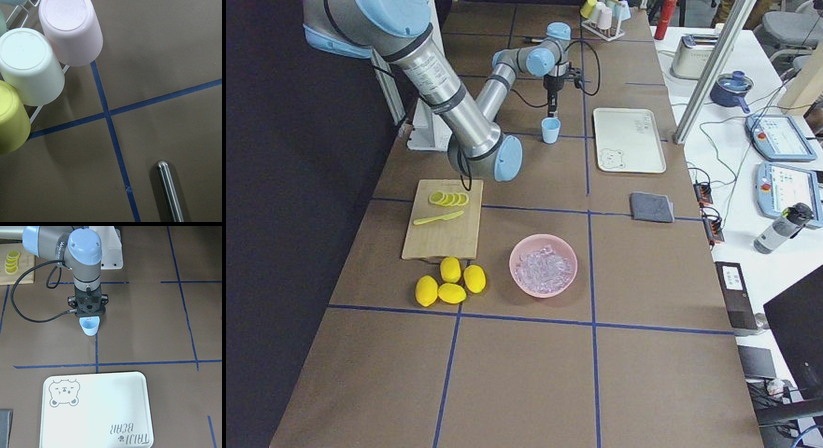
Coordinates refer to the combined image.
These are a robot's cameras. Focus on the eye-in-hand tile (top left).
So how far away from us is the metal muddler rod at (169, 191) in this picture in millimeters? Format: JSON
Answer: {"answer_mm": 347}
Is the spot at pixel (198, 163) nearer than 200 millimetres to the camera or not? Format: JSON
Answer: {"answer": false}
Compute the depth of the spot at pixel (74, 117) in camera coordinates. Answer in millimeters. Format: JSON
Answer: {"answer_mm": 375}
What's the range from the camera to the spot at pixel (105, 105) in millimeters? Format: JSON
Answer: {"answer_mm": 374}
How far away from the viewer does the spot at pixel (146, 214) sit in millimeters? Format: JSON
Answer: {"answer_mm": 365}
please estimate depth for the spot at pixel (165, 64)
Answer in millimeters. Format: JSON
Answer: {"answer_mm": 371}
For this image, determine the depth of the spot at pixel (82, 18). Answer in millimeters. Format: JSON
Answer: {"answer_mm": 225}
